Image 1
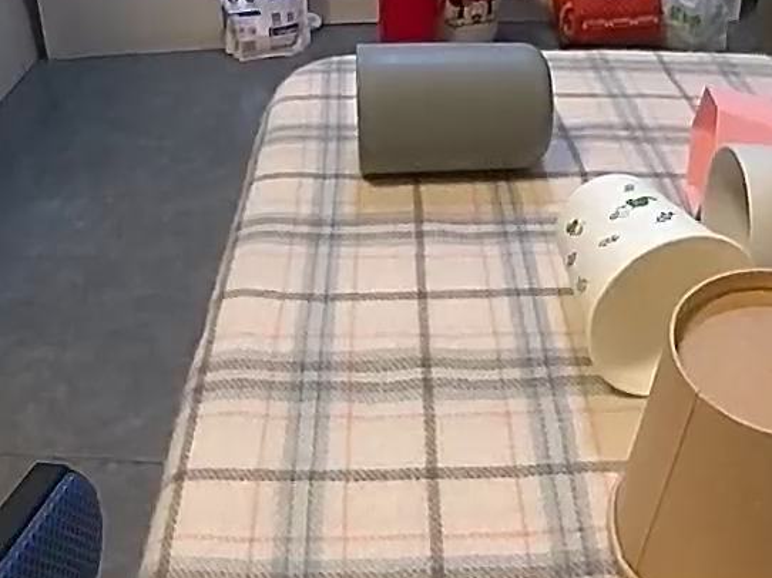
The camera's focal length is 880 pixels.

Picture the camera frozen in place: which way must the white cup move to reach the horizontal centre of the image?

left

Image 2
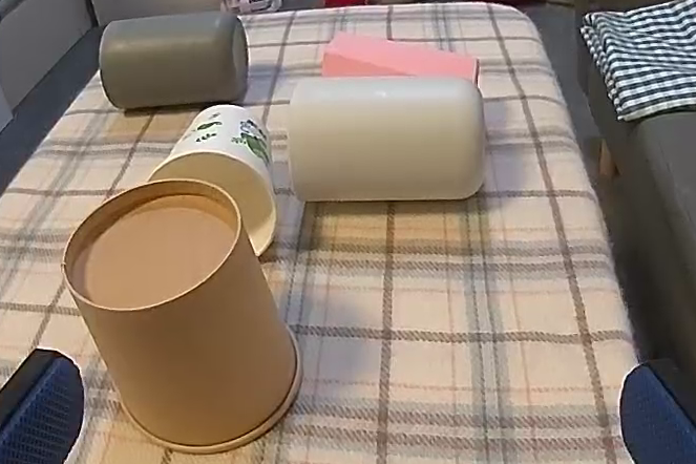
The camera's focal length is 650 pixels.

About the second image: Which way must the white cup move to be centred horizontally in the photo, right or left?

right

